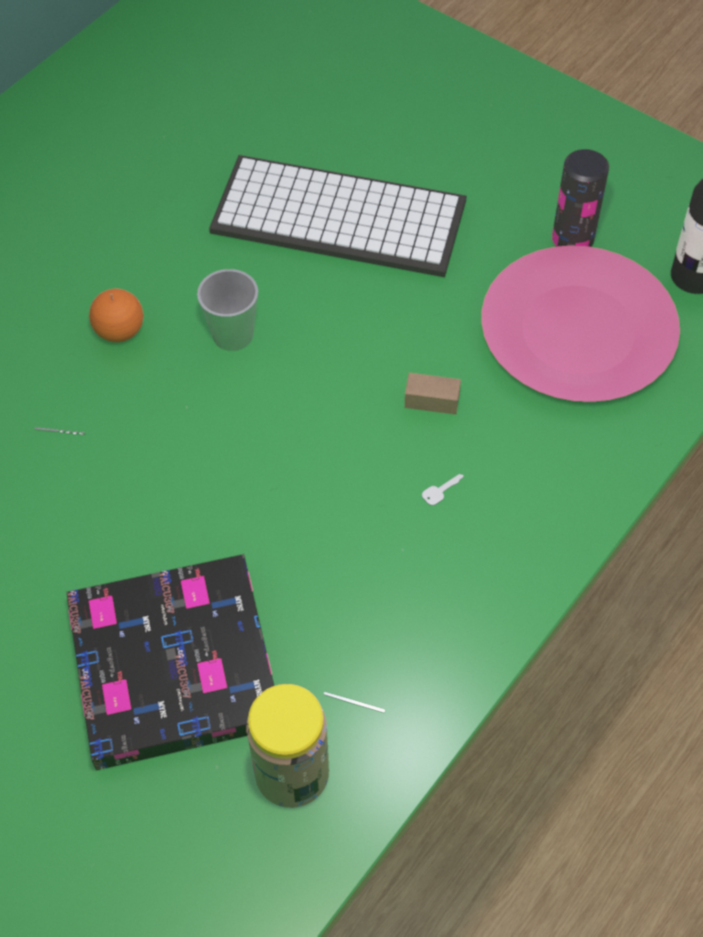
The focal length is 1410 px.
### Depth reading at the point at x=282, y=799 in metres? Digits only.
1.35

### Depth reading at the point at x=418, y=244 in metres? Digits only.
1.74

### Depth reading at the point at x=314, y=932 in metres? Digits only.
1.31

### Depth reading at the jar at x=288, y=746 in metres? Digits only.
1.26

### Depth reading at the box at x=168, y=660 in metres? Digits only.
1.43

### Depth reading at the keyboard at x=340, y=215 in metres? Digits only.
1.76

### Tell me the distance from the viewpoint to the point at x=662, y=299. I need it in metres. Digits only.
1.69

